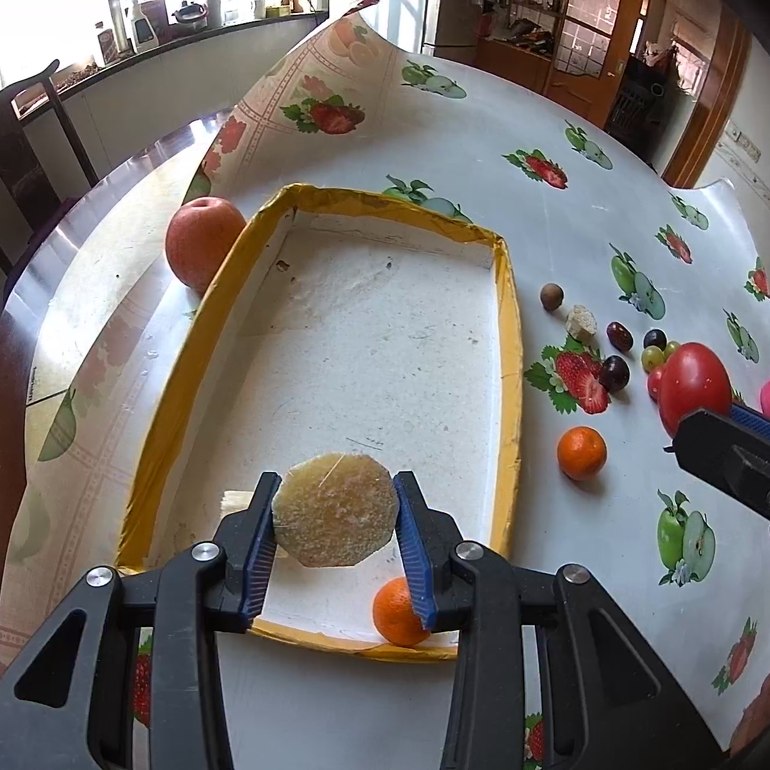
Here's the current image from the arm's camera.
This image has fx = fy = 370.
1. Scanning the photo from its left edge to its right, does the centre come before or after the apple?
after
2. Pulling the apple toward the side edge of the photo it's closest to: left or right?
left
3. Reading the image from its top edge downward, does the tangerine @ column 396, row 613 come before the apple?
no
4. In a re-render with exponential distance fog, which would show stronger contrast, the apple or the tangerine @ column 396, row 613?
the tangerine
